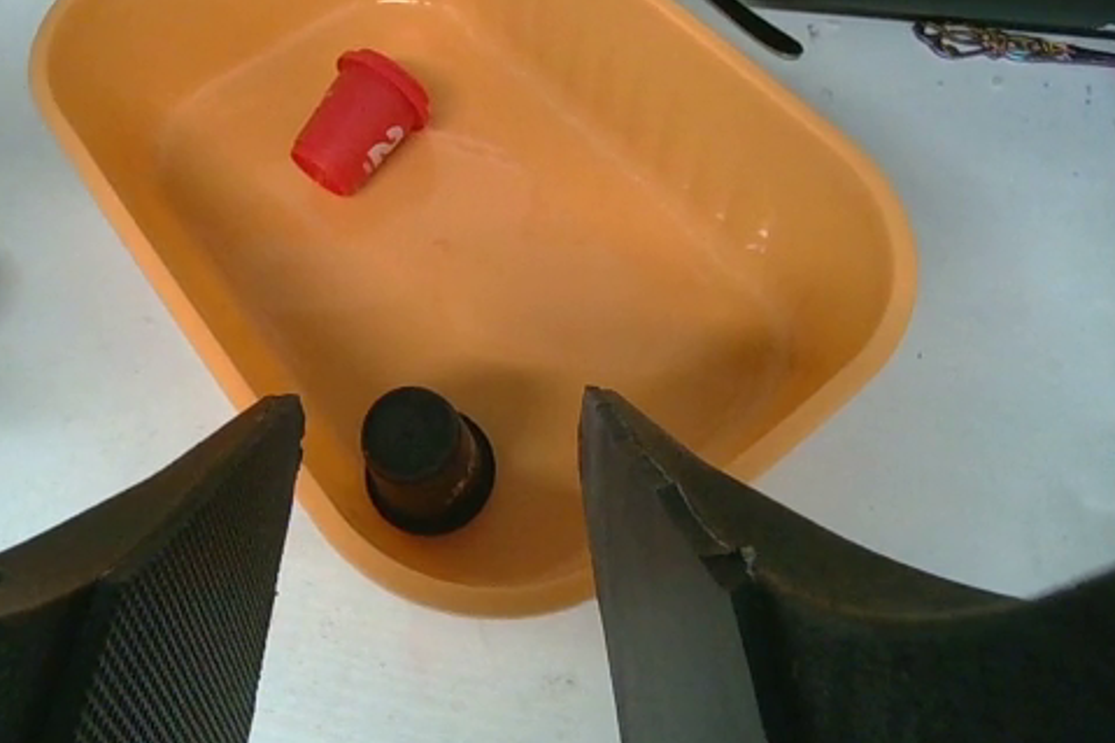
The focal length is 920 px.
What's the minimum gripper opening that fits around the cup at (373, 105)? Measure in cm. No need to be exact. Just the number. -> 3
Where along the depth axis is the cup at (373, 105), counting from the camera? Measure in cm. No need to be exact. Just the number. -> 30
